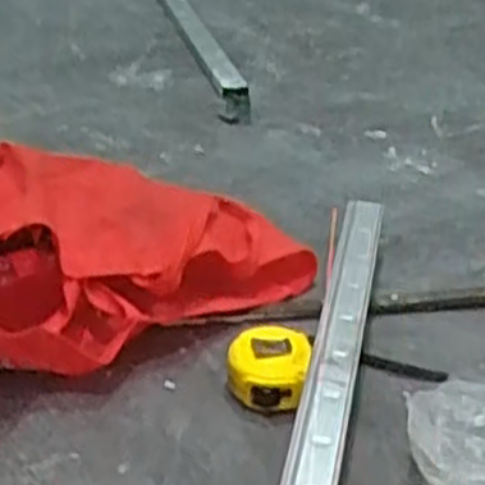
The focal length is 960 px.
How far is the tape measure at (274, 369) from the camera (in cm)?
82.6
